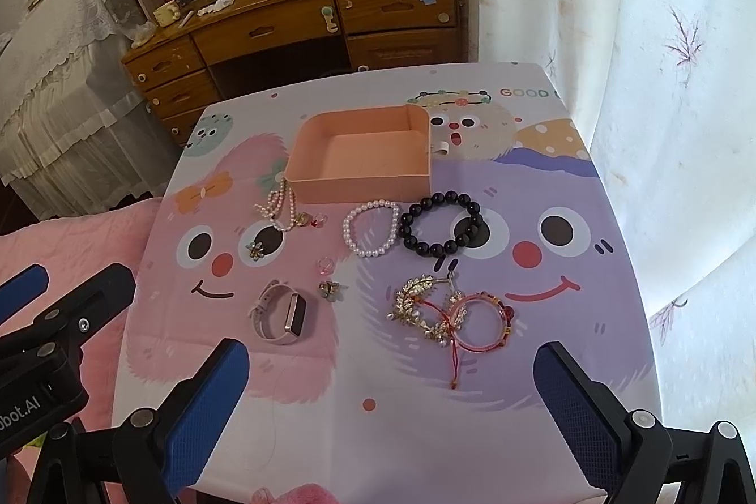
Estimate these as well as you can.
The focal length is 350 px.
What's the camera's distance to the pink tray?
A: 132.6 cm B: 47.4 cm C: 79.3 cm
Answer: B
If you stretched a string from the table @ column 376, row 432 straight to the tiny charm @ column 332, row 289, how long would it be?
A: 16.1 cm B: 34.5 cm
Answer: A
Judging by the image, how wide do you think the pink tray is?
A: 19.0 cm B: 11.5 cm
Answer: A
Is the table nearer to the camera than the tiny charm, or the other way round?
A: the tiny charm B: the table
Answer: B
